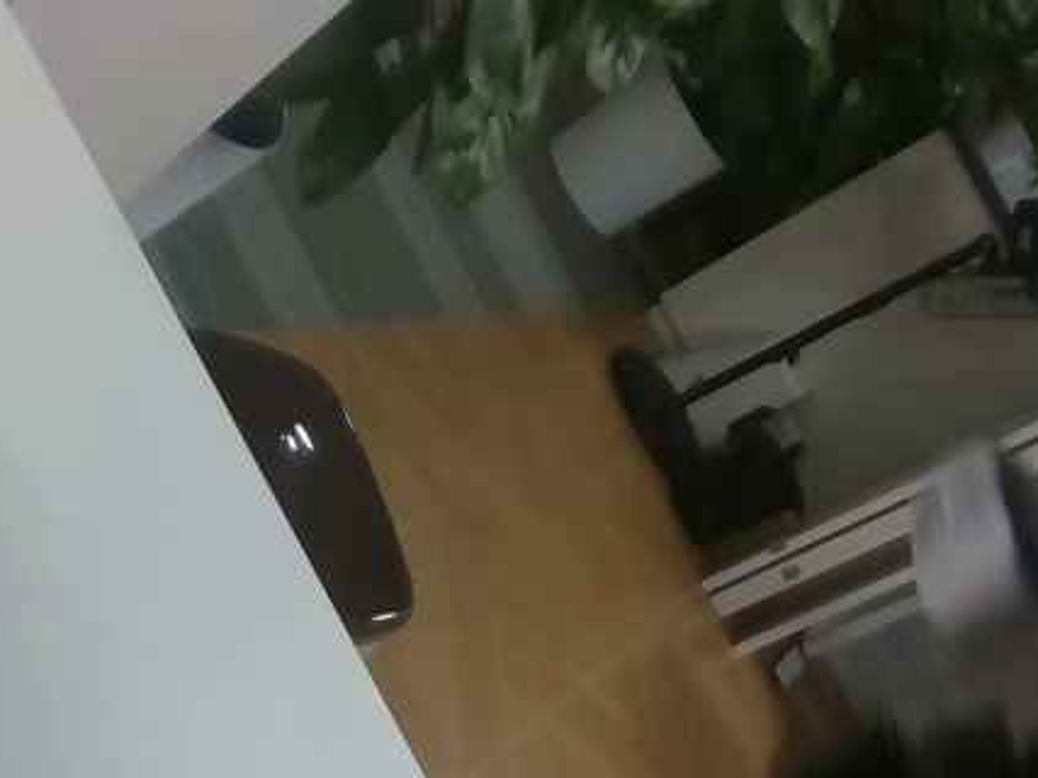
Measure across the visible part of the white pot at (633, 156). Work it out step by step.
Actual size: about 29.9 cm
Opposite edges: (601, 102), (661, 202)
Size in the image = sqrt((661 - 601)^2 + (202 - 102)^2) = 117 px
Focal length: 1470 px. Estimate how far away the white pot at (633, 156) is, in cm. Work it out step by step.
Depth = focal length * actual size / size in the image = 1470 * 29.9 / 117 = 375.7 cm
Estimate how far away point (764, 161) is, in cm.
395.8
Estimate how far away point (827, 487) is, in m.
3.91
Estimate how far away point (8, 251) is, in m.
0.53
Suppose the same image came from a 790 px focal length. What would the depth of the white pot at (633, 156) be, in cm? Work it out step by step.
Depth = focal length * actual size / size in the image = 790 * 29.9 / 117 = 201.9 cm
